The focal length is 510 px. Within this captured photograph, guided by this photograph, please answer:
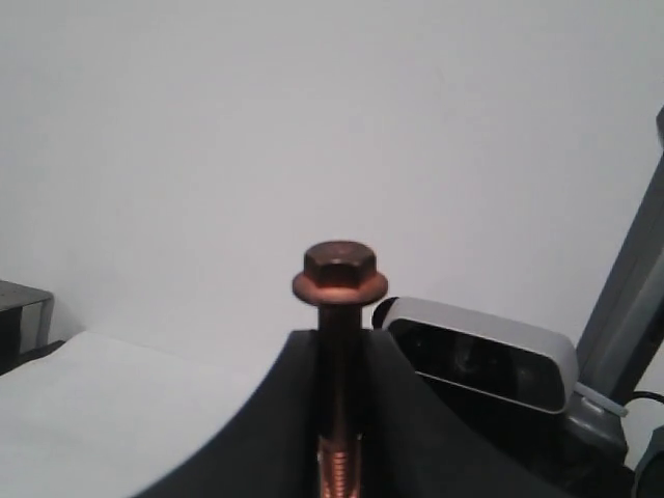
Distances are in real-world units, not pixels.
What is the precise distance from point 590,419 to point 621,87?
20.26 inches

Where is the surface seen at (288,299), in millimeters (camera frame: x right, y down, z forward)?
(-60, 99, 700)

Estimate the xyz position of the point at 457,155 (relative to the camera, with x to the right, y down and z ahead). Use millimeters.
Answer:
(162, -94, 668)

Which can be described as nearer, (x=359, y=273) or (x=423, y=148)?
(x=359, y=273)

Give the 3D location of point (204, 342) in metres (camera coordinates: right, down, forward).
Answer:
(-0.178, 0.162, 0.716)

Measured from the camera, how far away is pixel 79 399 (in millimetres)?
565

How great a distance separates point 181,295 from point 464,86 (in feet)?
1.553

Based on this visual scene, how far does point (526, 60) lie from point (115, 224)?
58.9 cm

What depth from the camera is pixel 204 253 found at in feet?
2.327

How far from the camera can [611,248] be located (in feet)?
2.145

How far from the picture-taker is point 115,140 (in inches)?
27.94

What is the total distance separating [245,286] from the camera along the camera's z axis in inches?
27.79

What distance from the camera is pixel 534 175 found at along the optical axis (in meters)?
0.659

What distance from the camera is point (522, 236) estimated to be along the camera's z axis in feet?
2.182

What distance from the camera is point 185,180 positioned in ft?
2.312

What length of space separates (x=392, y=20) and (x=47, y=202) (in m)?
0.537

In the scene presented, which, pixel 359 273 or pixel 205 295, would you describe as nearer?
pixel 359 273

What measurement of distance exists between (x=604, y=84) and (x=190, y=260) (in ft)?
1.915

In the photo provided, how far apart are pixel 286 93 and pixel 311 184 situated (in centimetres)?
12.4

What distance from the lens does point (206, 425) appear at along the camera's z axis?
1.858ft

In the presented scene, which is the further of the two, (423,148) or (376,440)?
(423,148)
